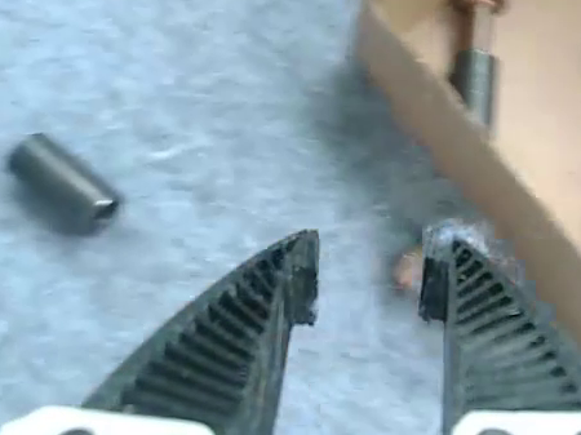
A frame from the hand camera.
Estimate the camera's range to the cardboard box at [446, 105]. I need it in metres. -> 0.180 metres
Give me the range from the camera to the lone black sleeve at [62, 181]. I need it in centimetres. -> 18.5 centimetres
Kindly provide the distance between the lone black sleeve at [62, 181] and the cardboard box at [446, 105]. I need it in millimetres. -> 123 millimetres
